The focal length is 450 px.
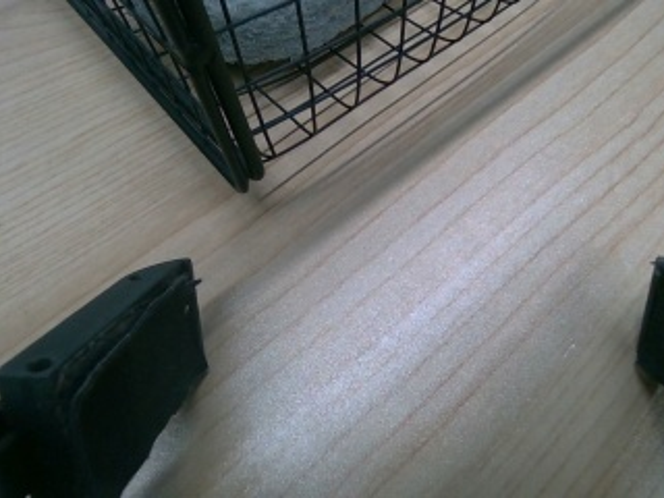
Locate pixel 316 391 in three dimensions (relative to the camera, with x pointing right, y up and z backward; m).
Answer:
(-0.003, -0.030, -0.095)

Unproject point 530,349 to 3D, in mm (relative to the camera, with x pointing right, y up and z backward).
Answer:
(43, -22, -94)

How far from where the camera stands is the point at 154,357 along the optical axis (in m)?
0.072

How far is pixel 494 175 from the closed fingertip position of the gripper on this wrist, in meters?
0.036

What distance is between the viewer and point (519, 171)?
0.376 ft

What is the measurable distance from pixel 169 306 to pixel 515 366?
0.228 ft

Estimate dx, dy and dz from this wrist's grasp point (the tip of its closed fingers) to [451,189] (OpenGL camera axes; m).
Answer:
(0.011, 0.023, -0.002)

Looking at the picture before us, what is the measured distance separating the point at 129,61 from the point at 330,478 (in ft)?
0.411

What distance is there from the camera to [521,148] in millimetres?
118

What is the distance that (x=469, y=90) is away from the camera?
129 mm

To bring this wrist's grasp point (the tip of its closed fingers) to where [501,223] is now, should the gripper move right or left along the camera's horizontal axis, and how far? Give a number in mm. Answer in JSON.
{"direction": "right", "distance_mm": 22}

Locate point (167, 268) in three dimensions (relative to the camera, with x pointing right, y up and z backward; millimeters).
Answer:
(-28, -3, -79)

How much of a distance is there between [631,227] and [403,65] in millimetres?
79

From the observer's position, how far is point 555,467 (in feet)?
0.275

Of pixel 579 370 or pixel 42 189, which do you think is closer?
pixel 579 370

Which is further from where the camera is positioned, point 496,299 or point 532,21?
point 532,21

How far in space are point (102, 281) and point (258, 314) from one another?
0.039 m

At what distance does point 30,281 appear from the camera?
113mm

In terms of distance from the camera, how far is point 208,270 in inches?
4.34

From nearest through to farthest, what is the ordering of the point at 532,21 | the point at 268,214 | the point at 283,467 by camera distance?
1. the point at 283,467
2. the point at 268,214
3. the point at 532,21

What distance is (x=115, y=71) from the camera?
14.3 cm

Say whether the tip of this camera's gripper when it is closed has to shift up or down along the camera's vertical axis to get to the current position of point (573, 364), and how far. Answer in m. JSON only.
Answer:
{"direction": "down", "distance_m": 0.017}

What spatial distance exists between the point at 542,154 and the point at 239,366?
0.306 feet

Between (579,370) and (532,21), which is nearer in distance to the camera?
(579,370)

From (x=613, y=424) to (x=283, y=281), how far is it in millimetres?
77

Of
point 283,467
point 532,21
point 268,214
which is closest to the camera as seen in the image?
point 283,467

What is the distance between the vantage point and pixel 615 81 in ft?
0.412
